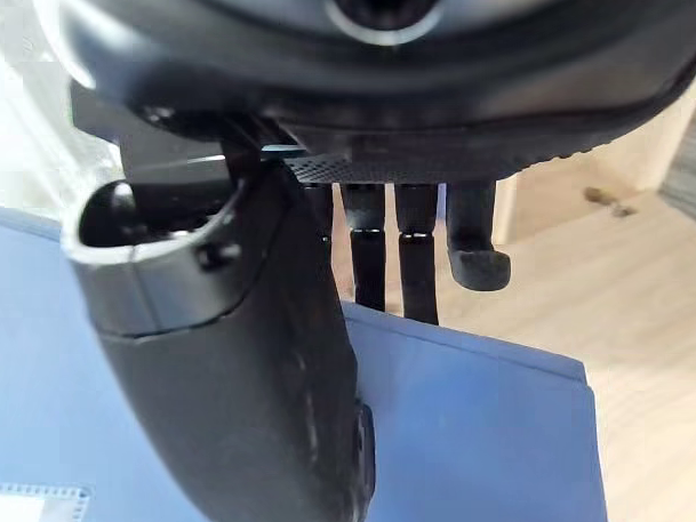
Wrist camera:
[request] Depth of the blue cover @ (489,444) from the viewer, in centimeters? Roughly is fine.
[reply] 10 cm
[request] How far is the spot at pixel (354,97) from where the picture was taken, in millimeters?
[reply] 47 mm
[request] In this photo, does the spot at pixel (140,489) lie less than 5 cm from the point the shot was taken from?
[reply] no
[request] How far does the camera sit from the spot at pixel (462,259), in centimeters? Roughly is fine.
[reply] 14 cm
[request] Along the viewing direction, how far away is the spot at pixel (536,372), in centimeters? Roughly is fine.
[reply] 11 cm
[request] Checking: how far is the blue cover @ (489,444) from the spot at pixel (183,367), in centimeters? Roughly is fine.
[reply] 9 cm
